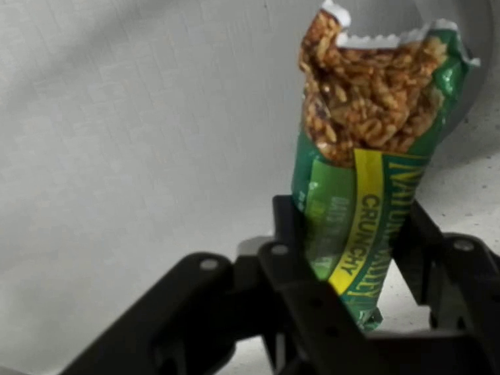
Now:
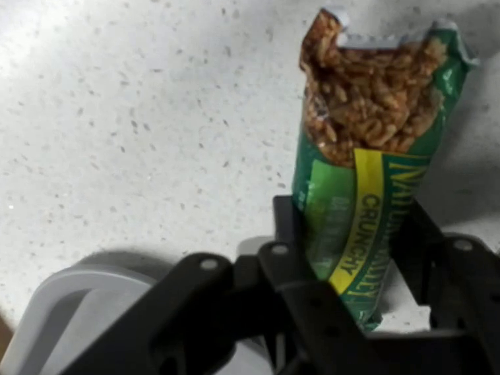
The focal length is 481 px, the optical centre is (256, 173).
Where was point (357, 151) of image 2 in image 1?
moved
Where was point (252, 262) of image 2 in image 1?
on the gripper
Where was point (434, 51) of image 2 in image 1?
moved
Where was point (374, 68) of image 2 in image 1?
moved
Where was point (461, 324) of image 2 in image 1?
on the gripper
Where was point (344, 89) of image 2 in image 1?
moved
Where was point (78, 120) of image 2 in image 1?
out of view
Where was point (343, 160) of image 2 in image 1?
moved
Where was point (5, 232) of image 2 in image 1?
out of view
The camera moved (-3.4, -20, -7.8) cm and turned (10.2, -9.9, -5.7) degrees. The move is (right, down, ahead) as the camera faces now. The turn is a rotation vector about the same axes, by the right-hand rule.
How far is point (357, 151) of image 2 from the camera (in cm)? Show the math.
Match in image 1: it moved, so can't triangulate
Depth ≈ 12.8 cm
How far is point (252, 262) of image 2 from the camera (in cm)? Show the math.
Match in image 1: it moves with the camera, so can't triangulate
Depth ≈ 12.9 cm
